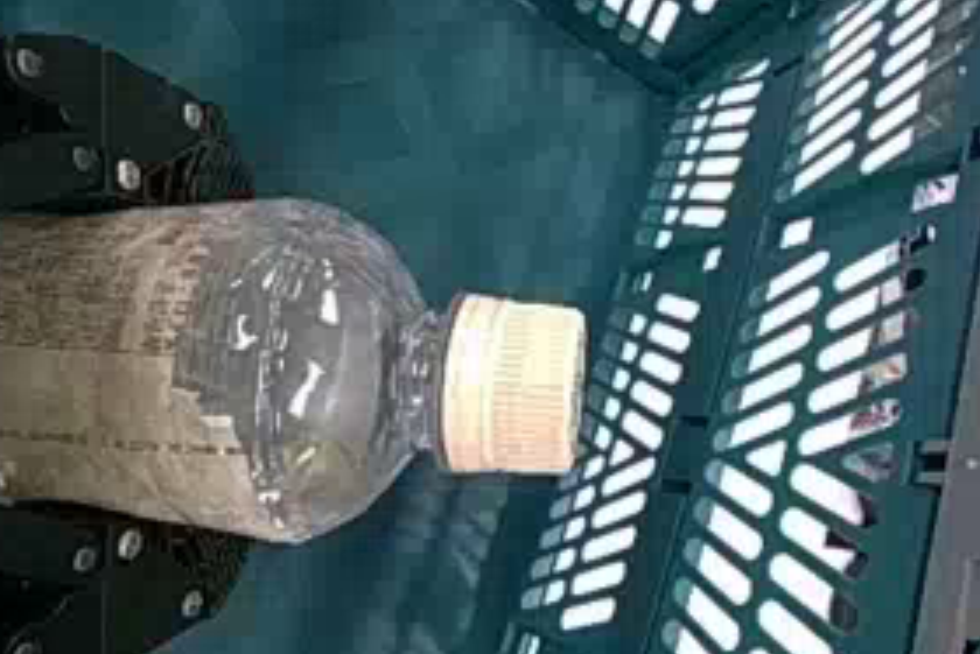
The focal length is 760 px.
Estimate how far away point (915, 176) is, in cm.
23.3
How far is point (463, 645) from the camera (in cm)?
33.6
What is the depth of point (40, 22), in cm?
28.7
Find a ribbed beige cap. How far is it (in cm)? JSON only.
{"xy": [516, 386], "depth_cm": 13.6}
